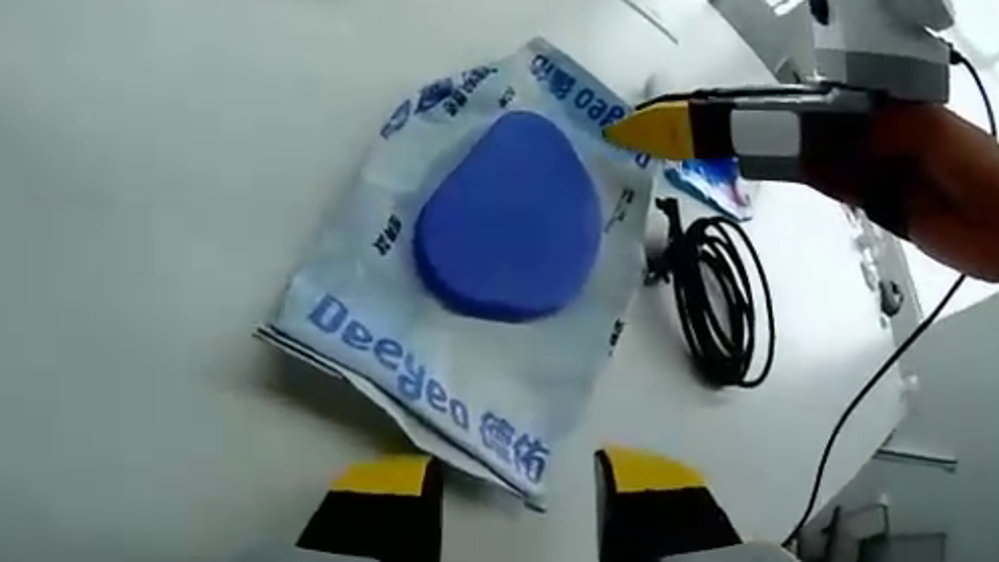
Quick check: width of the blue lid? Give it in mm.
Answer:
69 millimetres
